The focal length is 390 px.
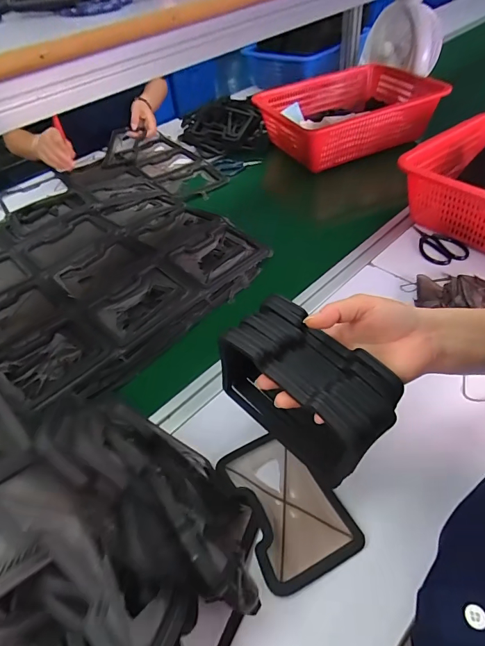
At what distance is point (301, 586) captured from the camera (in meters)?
0.357

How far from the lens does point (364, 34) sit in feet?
3.929

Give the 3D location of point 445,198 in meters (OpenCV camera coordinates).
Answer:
(0.329, -0.202, 0.625)

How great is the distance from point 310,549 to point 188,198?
721 mm

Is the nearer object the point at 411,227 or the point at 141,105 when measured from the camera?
the point at 411,227

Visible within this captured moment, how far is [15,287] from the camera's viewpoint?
25.06 inches

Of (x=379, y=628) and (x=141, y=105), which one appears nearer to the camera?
(x=379, y=628)

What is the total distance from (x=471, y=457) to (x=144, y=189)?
80.0 centimetres

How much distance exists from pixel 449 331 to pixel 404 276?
1.088ft

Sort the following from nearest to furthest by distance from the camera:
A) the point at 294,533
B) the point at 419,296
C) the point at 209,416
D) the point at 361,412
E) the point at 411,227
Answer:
the point at 361,412, the point at 294,533, the point at 209,416, the point at 419,296, the point at 411,227

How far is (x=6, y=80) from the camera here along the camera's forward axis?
32.7cm

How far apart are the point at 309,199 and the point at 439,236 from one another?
34.1 cm

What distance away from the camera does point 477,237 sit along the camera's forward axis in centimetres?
62.7

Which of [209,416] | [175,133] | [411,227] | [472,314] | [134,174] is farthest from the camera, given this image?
[175,133]

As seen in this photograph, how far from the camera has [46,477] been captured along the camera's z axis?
0.252 metres

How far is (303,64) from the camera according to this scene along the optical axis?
3.852 ft

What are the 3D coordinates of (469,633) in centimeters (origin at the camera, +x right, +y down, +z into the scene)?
(13.1, 17.9, 22.3)

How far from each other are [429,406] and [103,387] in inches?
16.55

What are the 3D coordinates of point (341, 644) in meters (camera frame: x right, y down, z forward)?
(0.085, 0.276, 0.332)

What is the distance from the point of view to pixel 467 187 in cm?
57.4

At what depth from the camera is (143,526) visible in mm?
268

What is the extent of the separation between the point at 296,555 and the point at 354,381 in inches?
7.49
